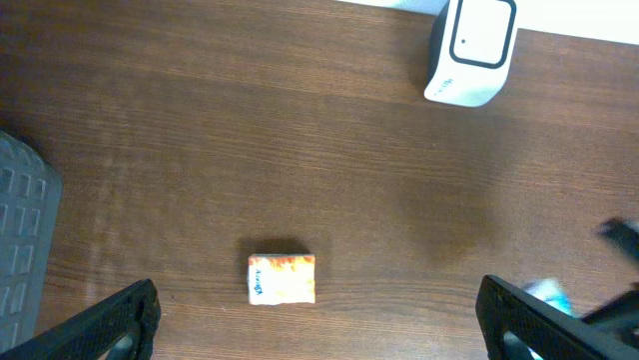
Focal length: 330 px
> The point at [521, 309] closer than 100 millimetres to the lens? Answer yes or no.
Yes
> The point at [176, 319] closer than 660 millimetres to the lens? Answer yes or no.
Yes
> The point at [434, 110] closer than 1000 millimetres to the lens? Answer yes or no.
Yes
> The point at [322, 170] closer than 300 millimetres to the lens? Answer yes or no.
No
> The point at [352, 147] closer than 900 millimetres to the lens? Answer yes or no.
Yes
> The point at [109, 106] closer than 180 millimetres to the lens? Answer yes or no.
No
